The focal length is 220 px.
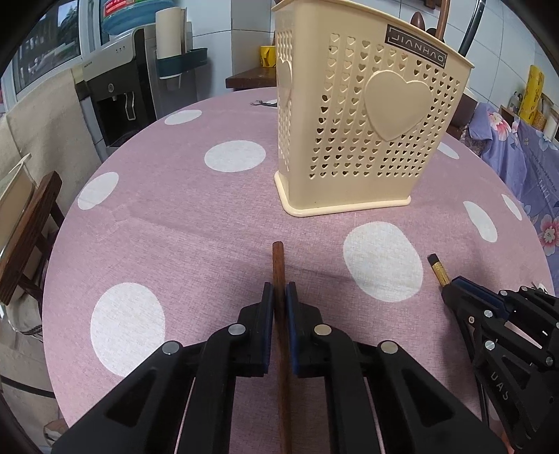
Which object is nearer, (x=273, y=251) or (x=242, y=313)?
(x=242, y=313)

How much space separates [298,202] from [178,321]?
120 mm

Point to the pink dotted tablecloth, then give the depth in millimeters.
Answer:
(175, 224), 161 millimeters

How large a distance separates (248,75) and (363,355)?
0.764m

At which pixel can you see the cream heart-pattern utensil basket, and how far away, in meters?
(367, 140), 0.124 meters

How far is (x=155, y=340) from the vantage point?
104mm

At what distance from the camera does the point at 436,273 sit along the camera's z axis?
136 millimetres

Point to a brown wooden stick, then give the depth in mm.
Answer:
(278, 258), 142 mm

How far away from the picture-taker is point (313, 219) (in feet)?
0.552

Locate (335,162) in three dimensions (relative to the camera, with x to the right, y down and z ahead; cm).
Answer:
(3.8, -4.8, 13.6)

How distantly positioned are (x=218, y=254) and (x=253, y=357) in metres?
0.091

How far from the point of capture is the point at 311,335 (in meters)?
0.075

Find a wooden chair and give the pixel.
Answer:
[31, 231]

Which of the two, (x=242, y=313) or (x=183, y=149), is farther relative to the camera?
(x=183, y=149)

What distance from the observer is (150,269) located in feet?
0.442

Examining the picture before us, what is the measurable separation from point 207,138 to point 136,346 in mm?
252

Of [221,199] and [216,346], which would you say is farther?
[221,199]

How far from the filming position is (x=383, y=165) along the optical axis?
0.144 meters

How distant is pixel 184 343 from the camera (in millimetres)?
106

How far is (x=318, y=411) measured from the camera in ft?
0.278

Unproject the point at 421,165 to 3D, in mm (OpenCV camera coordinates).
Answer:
(121, -59, 148)

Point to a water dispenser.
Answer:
(119, 94)
